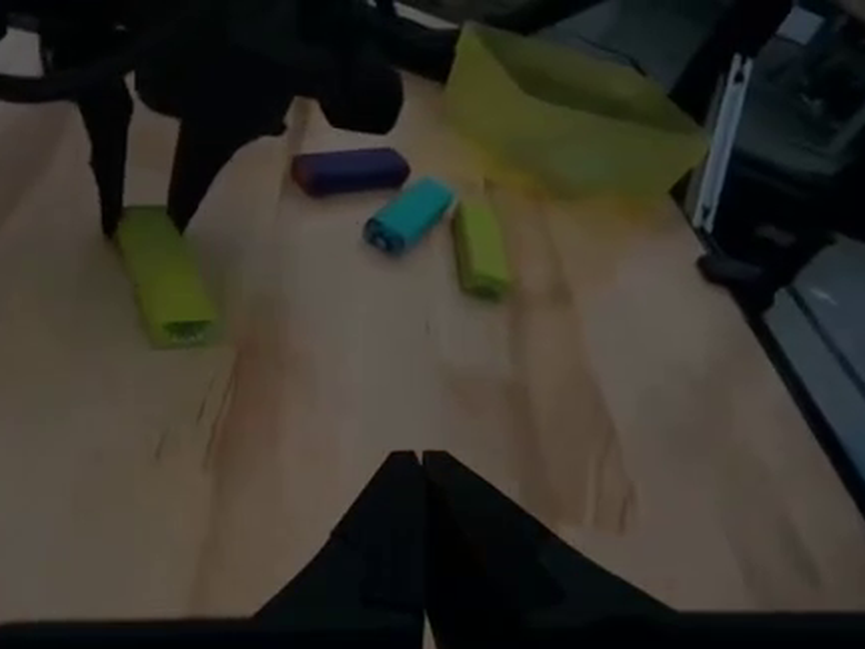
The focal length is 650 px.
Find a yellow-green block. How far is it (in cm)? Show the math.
Pixel: (179, 311)
Endpoints: (136, 285), (195, 266)
Apparent size = sqrt((195 - 136)**2 + (285 - 266)**2) = 62 px
Actual size ~ 2.6 cm
Depth = focal length * actual size / apparent size = 650 * 2.6 / 62 = 27.3 cm
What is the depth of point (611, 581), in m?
0.06
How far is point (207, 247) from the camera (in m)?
0.31
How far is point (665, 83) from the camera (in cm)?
60.3
